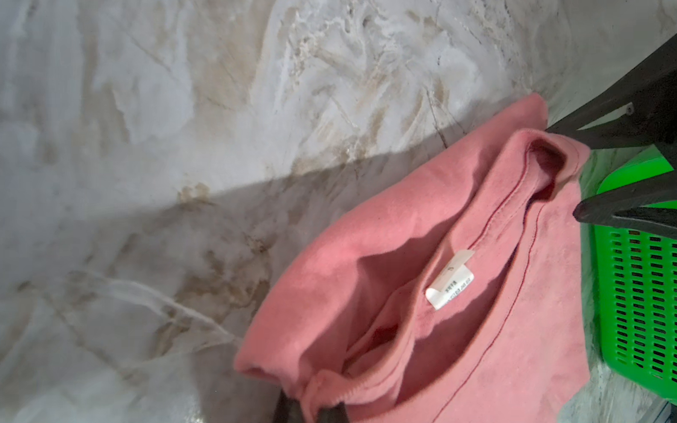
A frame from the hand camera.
With the spot at (x=380, y=31) as zero, what's the depth of the spot at (x=520, y=370)? Answer in centimeters.

4.8

How far does the spot at (x=69, y=396) lie from the point of view of this shot? Answer in centimeters.

8.9

What's the difference between how far the spot at (x=512, y=286) is and how far the spot at (x=246, y=48) is from the camera? Answer in centimeters.

6.5

what's the gap in depth from the spot at (x=411, y=148) to the spot at (x=531, y=52)
Answer in centimeters.

5.8

